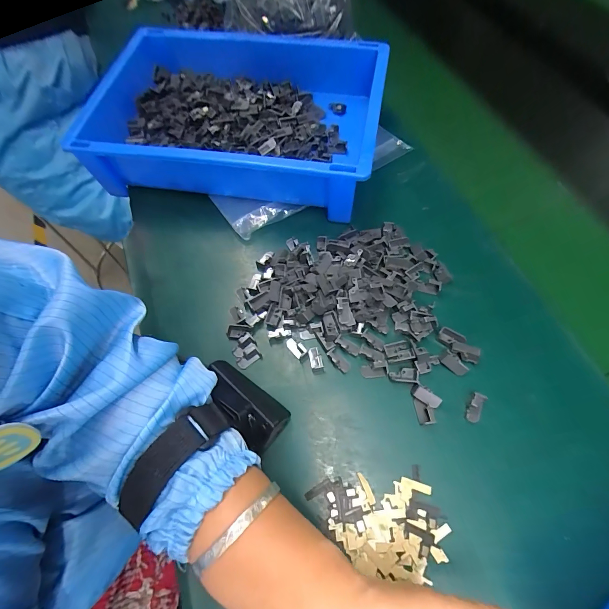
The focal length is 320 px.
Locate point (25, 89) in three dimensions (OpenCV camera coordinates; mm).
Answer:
(-447, -344, 518)

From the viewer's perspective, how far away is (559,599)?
0.205 m

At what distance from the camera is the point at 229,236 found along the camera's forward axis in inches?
13.40

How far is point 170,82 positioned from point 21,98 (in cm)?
32.2

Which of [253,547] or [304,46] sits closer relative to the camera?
[253,547]

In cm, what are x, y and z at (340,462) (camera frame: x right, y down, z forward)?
(2.8, 12.0, 24.6)

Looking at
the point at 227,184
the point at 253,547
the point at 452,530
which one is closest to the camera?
the point at 253,547

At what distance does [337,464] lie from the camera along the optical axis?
9.65 inches

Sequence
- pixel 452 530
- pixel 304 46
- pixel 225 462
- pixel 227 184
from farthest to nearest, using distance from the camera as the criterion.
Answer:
pixel 304 46, pixel 227 184, pixel 452 530, pixel 225 462

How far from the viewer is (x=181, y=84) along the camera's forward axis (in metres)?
0.399

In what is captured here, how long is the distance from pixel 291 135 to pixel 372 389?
0.285m

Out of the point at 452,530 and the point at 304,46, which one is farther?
the point at 304,46

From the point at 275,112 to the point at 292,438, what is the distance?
0.345m

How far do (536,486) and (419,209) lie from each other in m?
0.269

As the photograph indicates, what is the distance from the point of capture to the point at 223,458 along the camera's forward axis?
187mm

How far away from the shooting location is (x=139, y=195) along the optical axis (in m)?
0.370

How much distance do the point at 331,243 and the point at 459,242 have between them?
132mm

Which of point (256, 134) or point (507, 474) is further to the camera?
point (256, 134)

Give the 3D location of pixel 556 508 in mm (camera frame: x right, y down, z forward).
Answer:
(178, 144, 229)

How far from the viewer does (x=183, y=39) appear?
1.323 ft

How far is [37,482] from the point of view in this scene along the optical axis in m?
0.197

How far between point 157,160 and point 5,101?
440mm

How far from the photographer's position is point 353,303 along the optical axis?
0.945 feet
